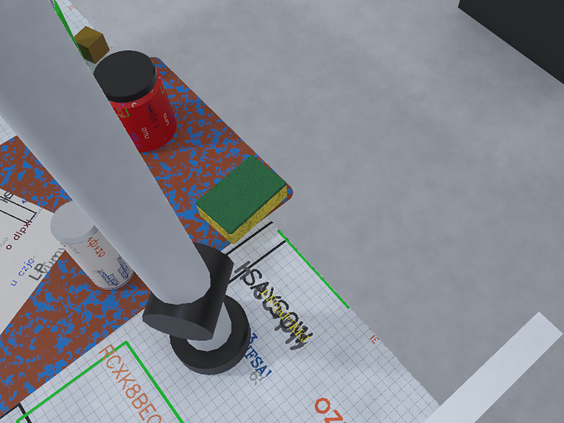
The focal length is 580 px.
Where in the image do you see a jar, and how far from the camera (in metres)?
[138, 97], 0.724 metres

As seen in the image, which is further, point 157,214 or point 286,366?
point 286,366

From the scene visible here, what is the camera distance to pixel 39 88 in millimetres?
285

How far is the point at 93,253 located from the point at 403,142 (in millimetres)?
1296

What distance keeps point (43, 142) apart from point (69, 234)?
31.0 centimetres

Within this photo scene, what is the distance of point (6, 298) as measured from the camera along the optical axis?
720 mm

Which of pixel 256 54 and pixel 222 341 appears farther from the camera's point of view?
pixel 256 54

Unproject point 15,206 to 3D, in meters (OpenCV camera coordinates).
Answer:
(-0.349, -0.007, 0.784)

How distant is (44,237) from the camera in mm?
759

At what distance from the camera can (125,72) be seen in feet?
2.401

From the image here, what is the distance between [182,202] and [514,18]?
1531mm

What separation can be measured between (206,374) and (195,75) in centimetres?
144.4

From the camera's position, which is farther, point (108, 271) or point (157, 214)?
point (108, 271)

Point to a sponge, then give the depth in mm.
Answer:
[242, 199], 732 mm

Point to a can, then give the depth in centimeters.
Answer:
[89,248], 62.0 centimeters

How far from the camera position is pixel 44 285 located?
2.382 feet

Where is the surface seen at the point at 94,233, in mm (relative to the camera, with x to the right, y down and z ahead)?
(-192, 23, 609)

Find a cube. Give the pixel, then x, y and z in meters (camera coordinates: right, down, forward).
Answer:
[91, 44], at (-0.281, -0.247, 0.879)

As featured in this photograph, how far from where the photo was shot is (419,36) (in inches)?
77.95

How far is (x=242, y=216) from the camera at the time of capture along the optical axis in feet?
2.361

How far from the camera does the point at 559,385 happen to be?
1.385 meters
